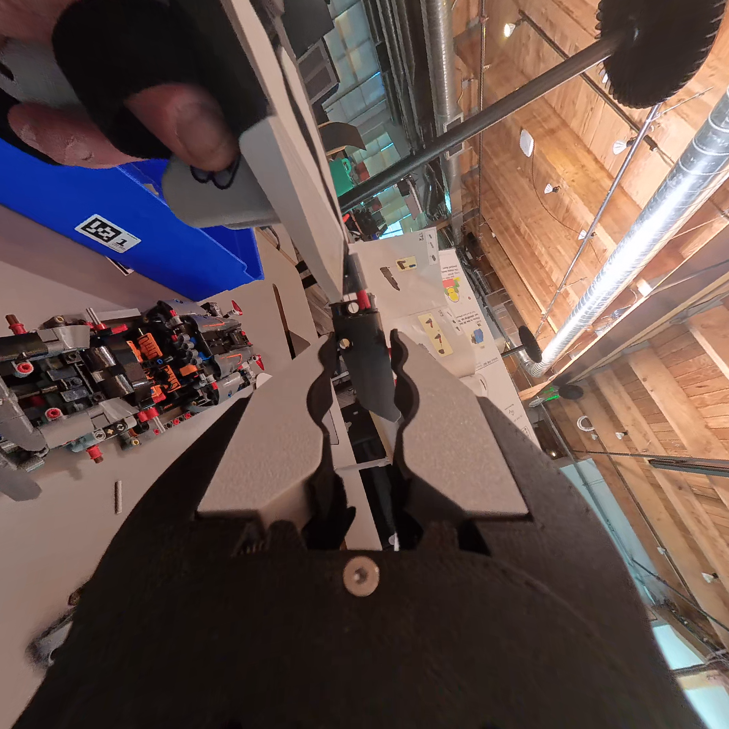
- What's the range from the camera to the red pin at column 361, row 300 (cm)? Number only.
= 14.1
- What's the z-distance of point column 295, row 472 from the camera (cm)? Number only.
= 7.0
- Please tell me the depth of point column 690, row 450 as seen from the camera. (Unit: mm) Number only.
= 3568
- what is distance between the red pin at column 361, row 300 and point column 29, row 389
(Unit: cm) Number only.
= 23.6
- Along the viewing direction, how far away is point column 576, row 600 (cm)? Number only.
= 5.0
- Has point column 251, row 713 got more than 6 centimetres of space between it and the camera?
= nope
